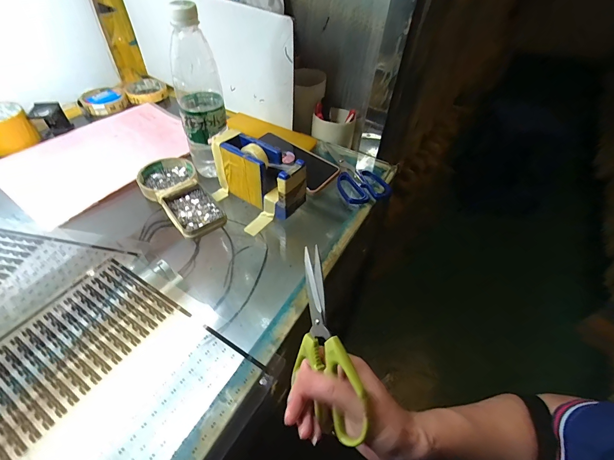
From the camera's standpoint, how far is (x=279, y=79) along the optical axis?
21.02 inches

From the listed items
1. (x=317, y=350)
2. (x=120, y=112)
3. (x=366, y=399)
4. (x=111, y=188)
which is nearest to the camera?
(x=366, y=399)

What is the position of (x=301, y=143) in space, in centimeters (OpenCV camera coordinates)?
(-1.1, -16.2, 57.7)

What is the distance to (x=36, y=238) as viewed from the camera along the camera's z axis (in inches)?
15.44

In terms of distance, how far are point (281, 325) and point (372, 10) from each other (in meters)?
0.494

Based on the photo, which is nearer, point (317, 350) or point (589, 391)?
point (317, 350)

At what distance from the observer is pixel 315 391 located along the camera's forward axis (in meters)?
0.247

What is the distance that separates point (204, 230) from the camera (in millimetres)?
404

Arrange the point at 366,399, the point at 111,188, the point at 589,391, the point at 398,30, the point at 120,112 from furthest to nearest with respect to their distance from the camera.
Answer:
the point at 589,391 > the point at 120,112 > the point at 111,188 > the point at 398,30 > the point at 366,399

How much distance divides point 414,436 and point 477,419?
0.257 feet

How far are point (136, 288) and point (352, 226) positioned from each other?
284 mm

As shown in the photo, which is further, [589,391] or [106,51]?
[589,391]

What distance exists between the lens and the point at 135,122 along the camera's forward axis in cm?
60.3

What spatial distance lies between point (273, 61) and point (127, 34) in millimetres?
393

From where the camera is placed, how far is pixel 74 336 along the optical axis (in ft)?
1.012

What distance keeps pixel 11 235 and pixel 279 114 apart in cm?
44.1

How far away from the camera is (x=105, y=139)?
560 mm

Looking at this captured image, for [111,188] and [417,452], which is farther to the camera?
[111,188]

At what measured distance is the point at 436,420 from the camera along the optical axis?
10.96 inches

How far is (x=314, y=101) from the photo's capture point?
2.022 feet

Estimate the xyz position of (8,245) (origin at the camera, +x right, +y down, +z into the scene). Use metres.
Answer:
(-0.372, 0.020, 0.382)

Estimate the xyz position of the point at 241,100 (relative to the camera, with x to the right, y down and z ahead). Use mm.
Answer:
(-131, -260, 615)

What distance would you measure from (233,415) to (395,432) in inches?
5.46
